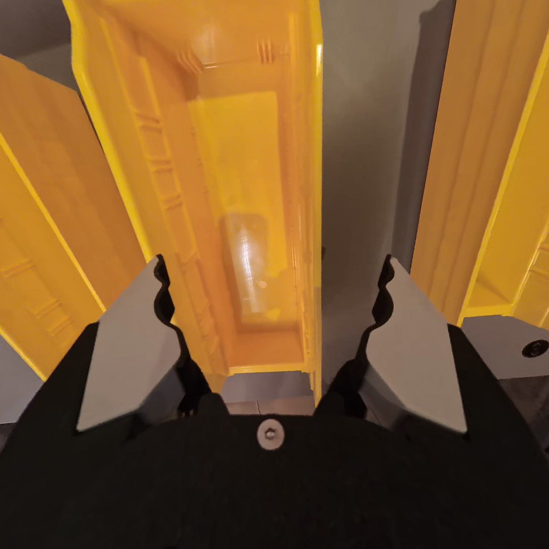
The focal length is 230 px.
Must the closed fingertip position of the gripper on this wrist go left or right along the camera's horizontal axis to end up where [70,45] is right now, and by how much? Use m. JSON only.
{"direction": "left", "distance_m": 0.168}

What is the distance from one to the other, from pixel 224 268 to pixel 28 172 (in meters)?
0.155

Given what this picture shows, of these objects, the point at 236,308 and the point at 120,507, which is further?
the point at 236,308

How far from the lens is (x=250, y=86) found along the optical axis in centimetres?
18.3

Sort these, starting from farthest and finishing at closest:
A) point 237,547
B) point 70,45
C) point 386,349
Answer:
point 70,45 > point 386,349 > point 237,547

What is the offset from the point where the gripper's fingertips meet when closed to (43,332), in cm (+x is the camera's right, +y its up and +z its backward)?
(-23.1, -7.3, -7.8)

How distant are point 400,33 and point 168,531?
30.1 centimetres

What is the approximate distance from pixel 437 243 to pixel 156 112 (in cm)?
24.9

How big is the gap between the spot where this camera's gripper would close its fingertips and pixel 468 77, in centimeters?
18.8

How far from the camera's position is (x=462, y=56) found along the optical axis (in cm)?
17.0

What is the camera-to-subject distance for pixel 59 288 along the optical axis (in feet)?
0.813

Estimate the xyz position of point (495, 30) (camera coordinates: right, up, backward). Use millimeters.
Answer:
(134, 148, -140)

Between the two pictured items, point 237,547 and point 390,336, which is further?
point 390,336

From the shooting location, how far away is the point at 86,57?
10.0cm

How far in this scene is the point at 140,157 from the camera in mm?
132

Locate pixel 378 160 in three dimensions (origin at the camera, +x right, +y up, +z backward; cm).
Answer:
(10.2, 11.2, -22.7)

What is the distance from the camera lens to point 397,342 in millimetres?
76

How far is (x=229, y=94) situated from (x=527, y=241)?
0.302 metres

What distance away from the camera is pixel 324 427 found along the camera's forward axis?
51 mm

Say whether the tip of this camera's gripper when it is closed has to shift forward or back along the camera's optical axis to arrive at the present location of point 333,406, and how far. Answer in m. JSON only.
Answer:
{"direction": "back", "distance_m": 0.095}

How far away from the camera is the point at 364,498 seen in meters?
0.041

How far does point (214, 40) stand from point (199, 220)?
0.384 ft

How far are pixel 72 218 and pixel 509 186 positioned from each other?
393 millimetres

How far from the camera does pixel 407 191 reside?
0.240 m

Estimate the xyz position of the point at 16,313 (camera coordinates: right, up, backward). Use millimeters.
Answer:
(-236, -36, -211)

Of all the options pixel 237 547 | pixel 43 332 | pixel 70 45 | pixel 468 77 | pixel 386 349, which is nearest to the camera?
pixel 237 547

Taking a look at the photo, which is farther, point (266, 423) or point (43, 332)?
point (43, 332)
